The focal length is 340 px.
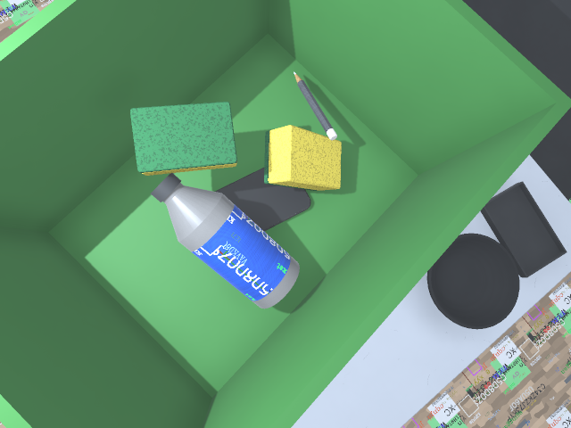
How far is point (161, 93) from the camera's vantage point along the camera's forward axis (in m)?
0.381

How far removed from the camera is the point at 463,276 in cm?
44.2

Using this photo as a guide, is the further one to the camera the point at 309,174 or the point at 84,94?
the point at 309,174

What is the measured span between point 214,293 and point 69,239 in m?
0.189

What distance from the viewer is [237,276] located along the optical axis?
351 millimetres

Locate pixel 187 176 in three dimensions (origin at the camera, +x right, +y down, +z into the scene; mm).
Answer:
(-125, -48, 436)

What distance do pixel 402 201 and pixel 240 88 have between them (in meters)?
0.255

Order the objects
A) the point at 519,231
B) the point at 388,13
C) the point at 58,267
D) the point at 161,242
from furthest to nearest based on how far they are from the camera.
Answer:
the point at 519,231 > the point at 161,242 > the point at 58,267 > the point at 388,13

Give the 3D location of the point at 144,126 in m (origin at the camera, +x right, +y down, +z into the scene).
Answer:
(-0.129, -0.080, 0.311)

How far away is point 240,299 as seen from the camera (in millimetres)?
421

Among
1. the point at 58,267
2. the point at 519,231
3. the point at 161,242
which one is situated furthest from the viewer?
the point at 519,231

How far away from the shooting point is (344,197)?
1.463 ft

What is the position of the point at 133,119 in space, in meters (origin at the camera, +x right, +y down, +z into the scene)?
(-0.138, -0.086, 0.310)

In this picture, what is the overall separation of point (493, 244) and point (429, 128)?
17.5cm

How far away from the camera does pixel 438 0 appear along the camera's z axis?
9.83 inches

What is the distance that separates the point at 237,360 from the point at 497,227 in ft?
1.220

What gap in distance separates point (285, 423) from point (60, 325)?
0.691 feet

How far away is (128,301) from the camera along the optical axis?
0.412m

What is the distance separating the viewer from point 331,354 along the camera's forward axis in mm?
214

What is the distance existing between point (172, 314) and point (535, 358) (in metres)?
1.160

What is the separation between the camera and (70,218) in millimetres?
419

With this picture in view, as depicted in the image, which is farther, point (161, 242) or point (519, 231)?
point (519, 231)
